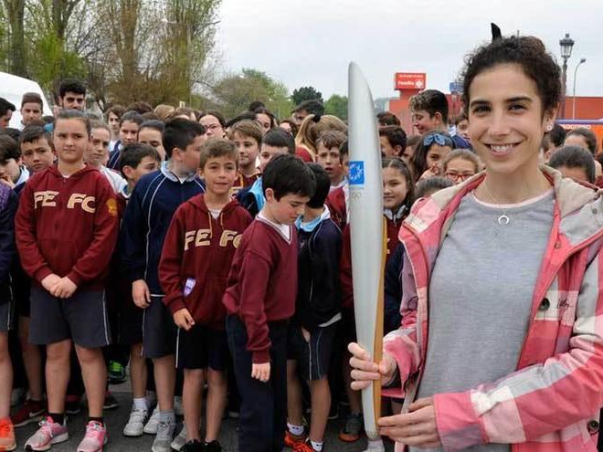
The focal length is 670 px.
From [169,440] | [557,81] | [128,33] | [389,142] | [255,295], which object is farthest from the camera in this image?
[128,33]

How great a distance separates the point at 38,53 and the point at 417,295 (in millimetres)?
24569

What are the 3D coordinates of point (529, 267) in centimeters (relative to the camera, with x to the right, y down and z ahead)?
(57, 10, 166)

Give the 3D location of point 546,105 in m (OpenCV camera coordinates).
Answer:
(0.65, -0.32, 1.76)

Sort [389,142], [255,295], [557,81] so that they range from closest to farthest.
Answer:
[557,81]
[255,295]
[389,142]

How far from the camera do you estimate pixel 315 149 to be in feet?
21.2

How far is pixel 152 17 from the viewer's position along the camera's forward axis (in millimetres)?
28749

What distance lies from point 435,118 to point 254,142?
181 centimetres

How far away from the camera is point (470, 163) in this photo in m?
4.85

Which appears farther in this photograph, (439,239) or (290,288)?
(290,288)

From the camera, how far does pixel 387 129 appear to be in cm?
610

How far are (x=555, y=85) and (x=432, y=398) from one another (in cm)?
89

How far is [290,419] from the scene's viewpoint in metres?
4.70

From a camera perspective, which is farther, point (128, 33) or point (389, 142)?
point (128, 33)

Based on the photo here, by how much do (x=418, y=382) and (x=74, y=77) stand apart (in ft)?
81.6

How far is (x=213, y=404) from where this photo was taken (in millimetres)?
4354

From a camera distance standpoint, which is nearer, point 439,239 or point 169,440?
point 439,239

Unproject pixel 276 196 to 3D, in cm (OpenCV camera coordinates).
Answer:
(-14, -17, 385)

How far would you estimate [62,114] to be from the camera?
4633 mm

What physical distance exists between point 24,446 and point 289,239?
234cm

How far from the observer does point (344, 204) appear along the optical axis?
494cm

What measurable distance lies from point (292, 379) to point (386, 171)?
1.55 m

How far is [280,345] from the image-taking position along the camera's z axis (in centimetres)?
403
